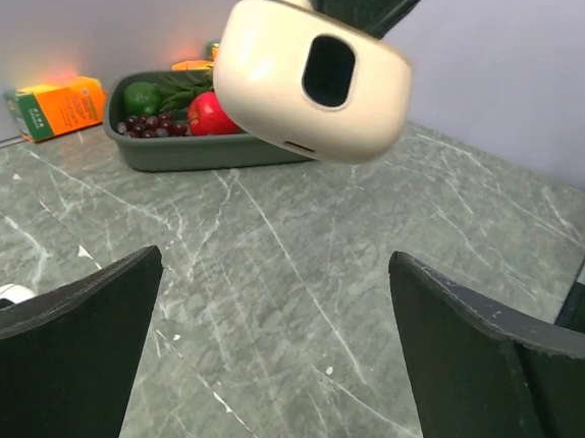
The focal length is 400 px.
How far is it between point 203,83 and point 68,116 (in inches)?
8.59

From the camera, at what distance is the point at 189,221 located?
494 mm

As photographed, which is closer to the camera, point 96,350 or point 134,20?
point 96,350

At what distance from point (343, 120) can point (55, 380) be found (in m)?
0.087

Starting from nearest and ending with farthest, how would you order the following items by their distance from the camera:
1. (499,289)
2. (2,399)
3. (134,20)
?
(2,399) < (499,289) < (134,20)

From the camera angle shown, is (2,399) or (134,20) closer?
(2,399)

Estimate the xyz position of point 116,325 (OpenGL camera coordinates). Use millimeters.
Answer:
(-50, -30, -113)

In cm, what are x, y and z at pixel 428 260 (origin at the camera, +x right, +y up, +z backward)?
(16.1, -4.9, -47.2)

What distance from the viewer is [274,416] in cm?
32.2

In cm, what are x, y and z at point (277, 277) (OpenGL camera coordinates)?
(-1.6, -6.3, -43.5)

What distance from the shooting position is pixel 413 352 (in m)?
0.121

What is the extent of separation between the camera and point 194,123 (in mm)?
597

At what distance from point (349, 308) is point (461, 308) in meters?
0.327

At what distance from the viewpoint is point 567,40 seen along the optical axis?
1.891 feet

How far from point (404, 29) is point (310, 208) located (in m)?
0.436

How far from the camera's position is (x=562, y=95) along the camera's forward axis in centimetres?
61.2

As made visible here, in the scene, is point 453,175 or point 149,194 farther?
point 453,175

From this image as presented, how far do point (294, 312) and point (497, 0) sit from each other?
58.1 centimetres

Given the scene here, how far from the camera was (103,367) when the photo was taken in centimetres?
10.6

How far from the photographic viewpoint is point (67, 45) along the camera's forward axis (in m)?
0.633

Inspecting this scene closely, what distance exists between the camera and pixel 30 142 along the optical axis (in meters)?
0.608

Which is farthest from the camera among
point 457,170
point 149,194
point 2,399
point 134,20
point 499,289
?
point 134,20

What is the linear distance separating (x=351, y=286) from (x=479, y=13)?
0.517 meters
